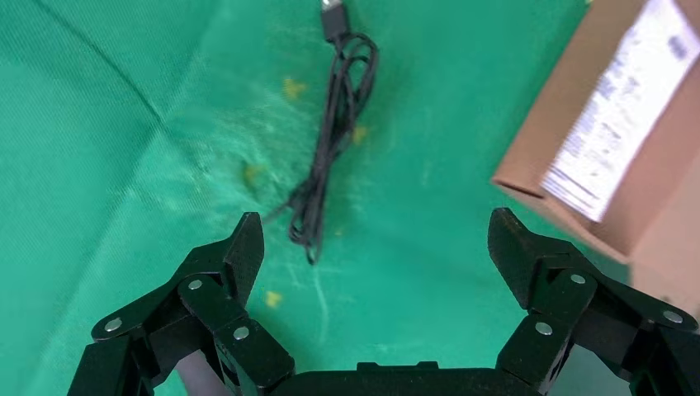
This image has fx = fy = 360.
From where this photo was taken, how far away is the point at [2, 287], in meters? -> Roughly 0.203 meters.
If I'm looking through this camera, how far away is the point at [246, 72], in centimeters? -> Looks like 21.8 centimeters.
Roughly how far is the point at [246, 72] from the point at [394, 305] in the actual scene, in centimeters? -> The distance is about 22.7 centimeters.
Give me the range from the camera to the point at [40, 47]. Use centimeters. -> Roughly 18.0 centimeters.
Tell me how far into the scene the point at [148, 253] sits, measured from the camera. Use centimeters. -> Looks like 22.7 centimeters.
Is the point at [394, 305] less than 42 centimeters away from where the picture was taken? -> yes
